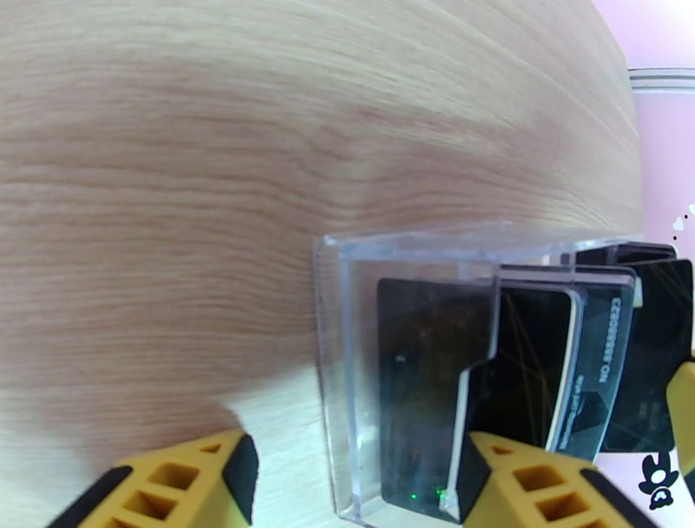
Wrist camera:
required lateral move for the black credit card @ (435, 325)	Right
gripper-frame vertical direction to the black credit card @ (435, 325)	Up
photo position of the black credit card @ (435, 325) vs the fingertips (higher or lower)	Higher
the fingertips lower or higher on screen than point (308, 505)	Higher
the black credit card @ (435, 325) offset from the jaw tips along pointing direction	0.016 meters
